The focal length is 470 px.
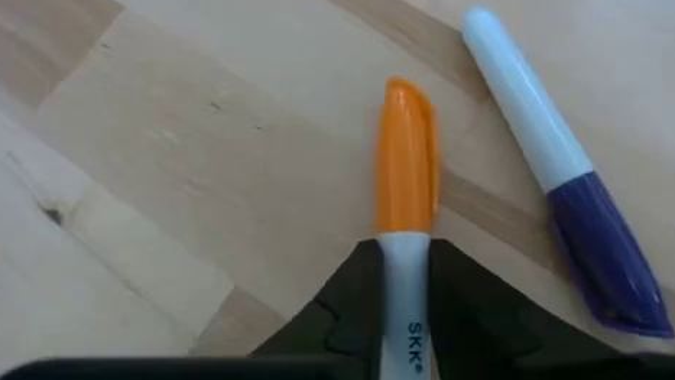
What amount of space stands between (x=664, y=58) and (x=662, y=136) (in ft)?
0.07

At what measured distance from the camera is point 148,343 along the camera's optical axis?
103 mm

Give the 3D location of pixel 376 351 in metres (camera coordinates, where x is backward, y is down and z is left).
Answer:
(-0.076, 0.026, -0.006)

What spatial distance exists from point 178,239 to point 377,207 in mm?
46

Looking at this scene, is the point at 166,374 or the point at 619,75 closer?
the point at 166,374

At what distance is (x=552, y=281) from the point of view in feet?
0.32

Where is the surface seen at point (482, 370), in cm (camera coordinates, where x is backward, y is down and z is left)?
(-6.9, 2.7, -2.2)

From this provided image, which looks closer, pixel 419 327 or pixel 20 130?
pixel 419 327

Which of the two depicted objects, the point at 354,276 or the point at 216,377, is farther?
the point at 354,276

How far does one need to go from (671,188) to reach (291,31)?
0.10m

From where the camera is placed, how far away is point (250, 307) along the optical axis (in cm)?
10.3

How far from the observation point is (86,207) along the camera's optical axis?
0.11m

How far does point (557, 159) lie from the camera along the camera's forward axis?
97mm

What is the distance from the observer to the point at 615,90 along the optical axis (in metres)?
0.11

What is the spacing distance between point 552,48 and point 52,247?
0.13m

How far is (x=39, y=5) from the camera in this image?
0.12 m

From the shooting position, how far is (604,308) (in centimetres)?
9.3
